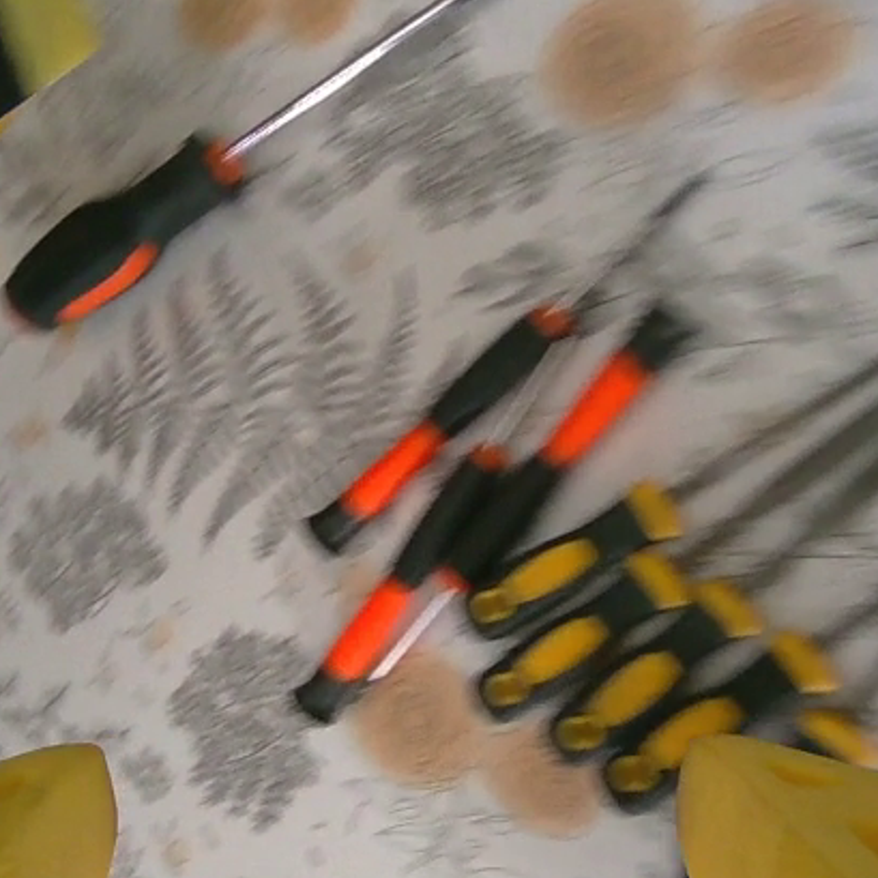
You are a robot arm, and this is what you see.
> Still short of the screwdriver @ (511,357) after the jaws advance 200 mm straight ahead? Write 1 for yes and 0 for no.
0
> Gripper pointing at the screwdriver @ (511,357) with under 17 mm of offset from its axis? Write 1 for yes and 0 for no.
0
